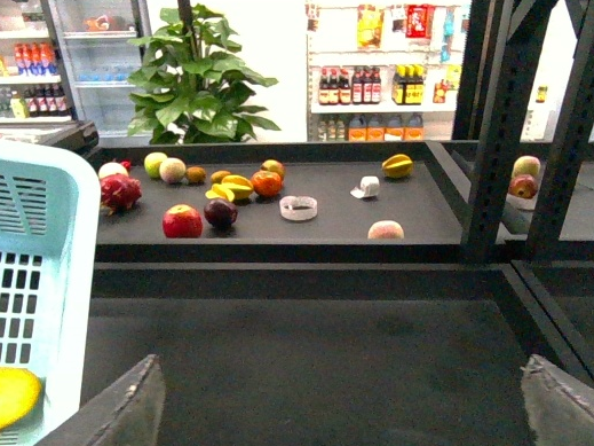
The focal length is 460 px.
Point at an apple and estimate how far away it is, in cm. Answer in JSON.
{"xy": [182, 219], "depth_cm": 108.0}
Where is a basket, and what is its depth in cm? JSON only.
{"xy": [14, 206], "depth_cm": 43.6}
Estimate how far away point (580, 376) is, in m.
0.62
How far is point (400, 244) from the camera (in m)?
0.93
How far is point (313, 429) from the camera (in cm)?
62.9
